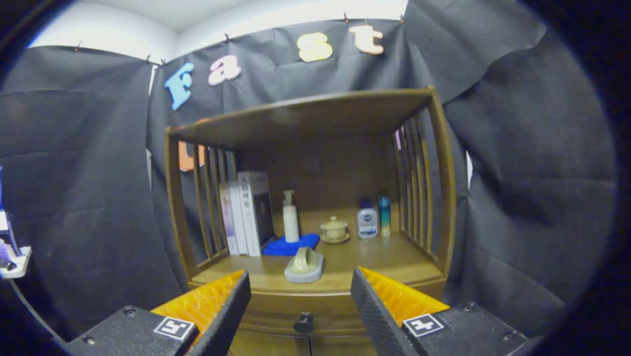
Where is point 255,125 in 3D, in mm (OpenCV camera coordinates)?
(-134, -138, 460)

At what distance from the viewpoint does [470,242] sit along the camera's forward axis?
0.787 m

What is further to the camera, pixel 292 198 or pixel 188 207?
pixel 188 207

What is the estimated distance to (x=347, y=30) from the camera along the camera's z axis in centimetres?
112.6

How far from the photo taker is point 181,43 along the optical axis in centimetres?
129.6

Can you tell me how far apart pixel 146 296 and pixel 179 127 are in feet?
3.970

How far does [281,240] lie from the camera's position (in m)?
0.647

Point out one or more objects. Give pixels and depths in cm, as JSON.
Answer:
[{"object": "countertop stand white books", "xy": [245, 212], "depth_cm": 56.4}, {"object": "brown wooden cabinet", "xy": [449, 212], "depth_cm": 31.6}, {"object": "dark round knob", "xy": [303, 323], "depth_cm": 28.8}, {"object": "lidded cup", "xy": [334, 230], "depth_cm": 61.5}, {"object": "white pump bottle", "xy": [289, 216], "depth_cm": 65.8}, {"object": "blue cloth", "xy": [288, 248], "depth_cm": 57.4}]

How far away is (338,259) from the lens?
496 millimetres

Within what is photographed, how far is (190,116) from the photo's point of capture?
3.763 ft

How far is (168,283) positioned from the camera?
94.4 centimetres

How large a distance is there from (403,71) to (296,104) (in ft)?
3.439

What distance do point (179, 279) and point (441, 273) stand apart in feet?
4.595

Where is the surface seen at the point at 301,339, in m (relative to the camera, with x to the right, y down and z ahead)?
(-0.021, 0.386, 0.325)

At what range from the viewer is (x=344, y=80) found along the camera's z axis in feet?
3.622

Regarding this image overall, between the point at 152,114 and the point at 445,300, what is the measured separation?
224.4 centimetres

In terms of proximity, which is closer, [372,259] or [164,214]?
[372,259]
